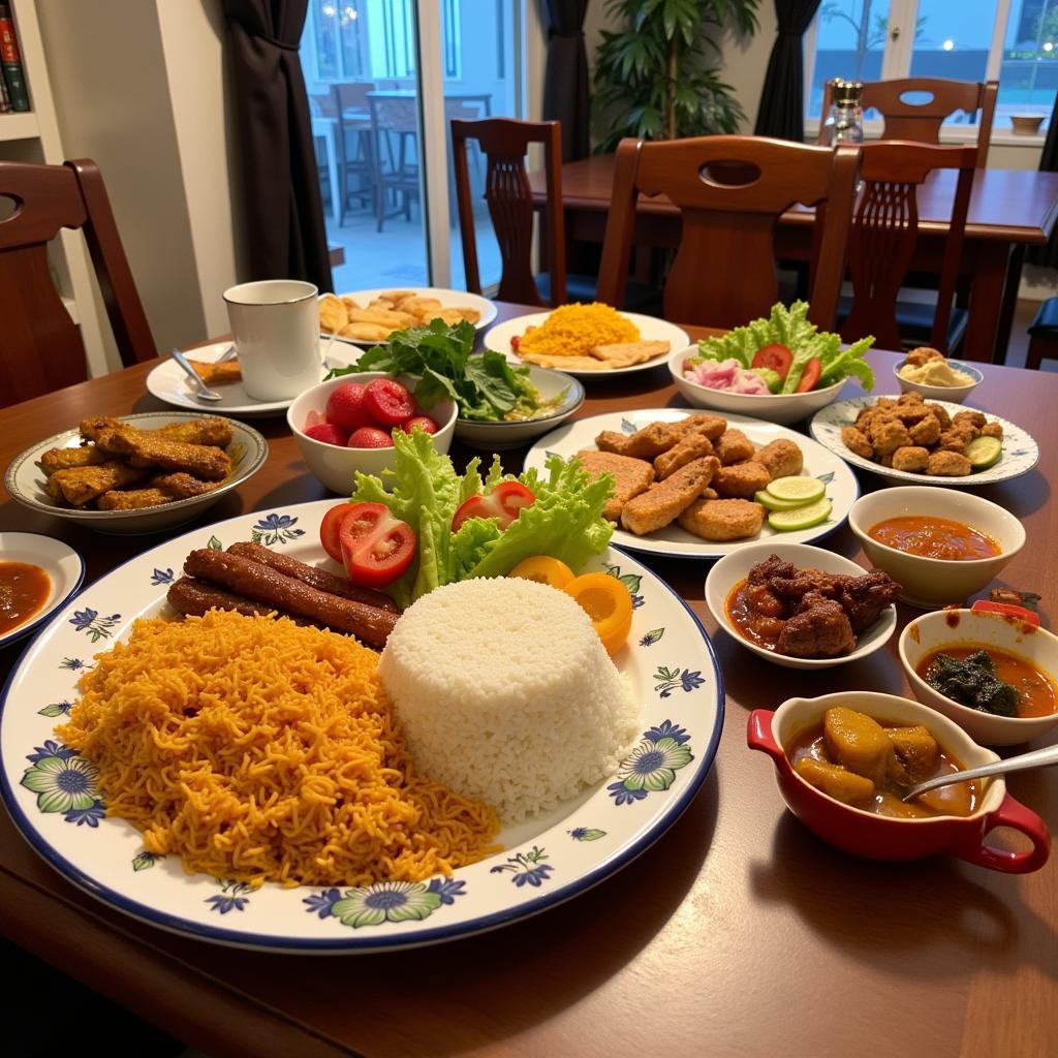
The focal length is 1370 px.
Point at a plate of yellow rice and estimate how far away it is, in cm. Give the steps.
Location: (588, 340)
Edges: (485, 338), (690, 342)
Size in the image = sqrt((690 - 485)^2 + (342 - 338)^2) = 205 px
True size: about 20.0 cm
Distance from the camera = focal length * true size / size in the image = 1370 * 20.0 / 205 = 133.7 cm
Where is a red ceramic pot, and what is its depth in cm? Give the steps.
Location: (887, 829)
Edges: (749, 729), (1048, 853)
Size in the image = sqrt((1048 - 749)^2 + (853 - 729)^2) = 324 px
True size: about 17.4 cm
Distance from the camera = focal length * true size / size in the image = 1370 * 17.4 / 324 = 73.6 cm
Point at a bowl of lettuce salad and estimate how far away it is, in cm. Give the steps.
Location: (770, 367)
Edges: (673, 376), (866, 361)
Size in the image = sqrt((866 - 673)^2 + (376 - 361)^2) = 194 px
True size: about 17.2 cm
Distance from the camera = focal length * true size / size in the image = 1370 * 17.2 / 194 = 121.5 cm
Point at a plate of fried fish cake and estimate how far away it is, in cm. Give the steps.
Location: (699, 477)
Edges: (528, 455), (854, 496)
Size in the image = sqrt((854 - 528)^2 + (496 - 455)^2) = 329 px
True size: about 25.4 cm
Distance from the camera = focal length * true size / size in the image = 1370 * 25.4 / 329 = 105.8 cm
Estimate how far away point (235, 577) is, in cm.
88.4
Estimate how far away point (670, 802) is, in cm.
74.4
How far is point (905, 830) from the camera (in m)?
0.724
